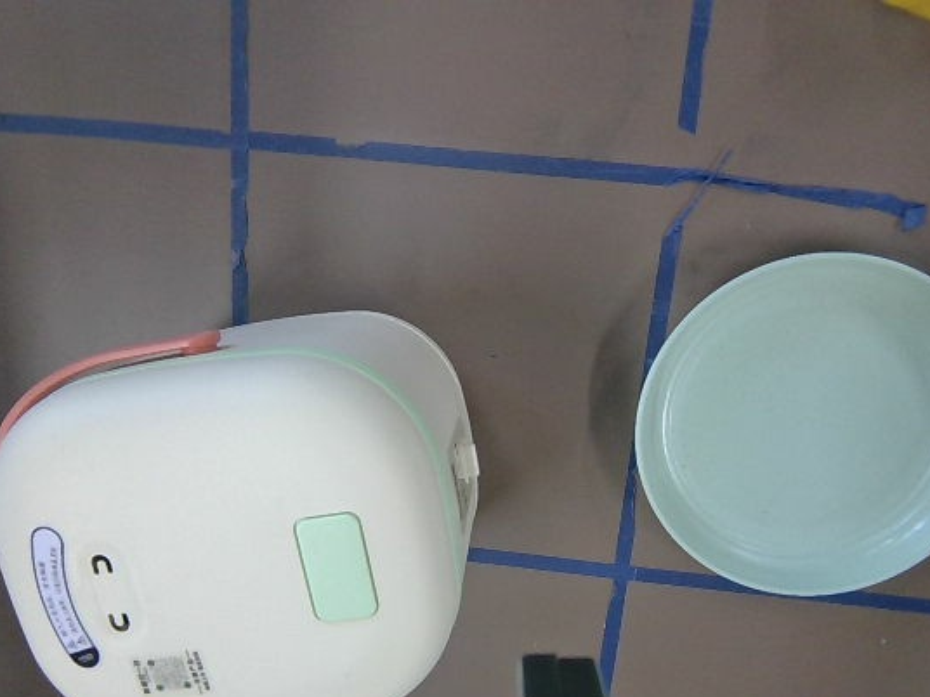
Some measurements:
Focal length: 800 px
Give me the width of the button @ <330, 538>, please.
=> 25 millimeters.
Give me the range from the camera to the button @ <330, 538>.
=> 307 millimeters.
